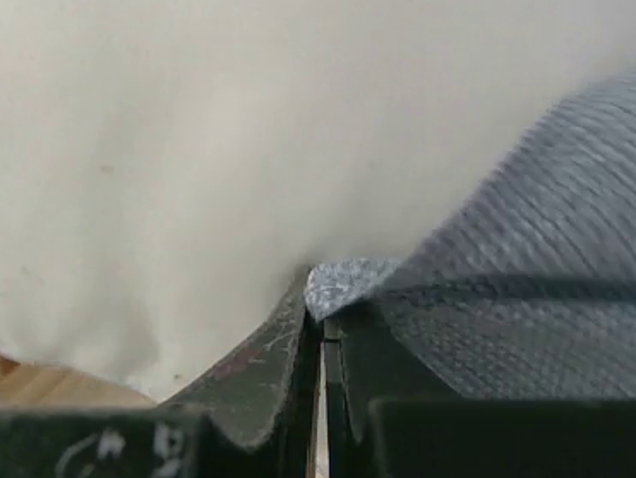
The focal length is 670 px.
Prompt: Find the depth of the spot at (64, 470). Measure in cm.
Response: In this image, the depth of the spot at (64, 470) is roughly 3.2 cm.

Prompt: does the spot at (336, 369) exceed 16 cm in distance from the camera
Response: nope

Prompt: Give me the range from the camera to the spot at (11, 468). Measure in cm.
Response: The distance from the camera to the spot at (11, 468) comes out to 3.2 cm.

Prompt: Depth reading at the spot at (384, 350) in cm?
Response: The depth at the spot at (384, 350) is 9.6 cm.

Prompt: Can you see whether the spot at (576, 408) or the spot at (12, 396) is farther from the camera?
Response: Comparing the spot at (12, 396) and the spot at (576, 408), the more distant object is the spot at (12, 396).

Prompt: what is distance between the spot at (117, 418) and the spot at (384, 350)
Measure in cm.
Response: The Euclidean distance from the spot at (117, 418) to the spot at (384, 350) measures 6.5 cm.

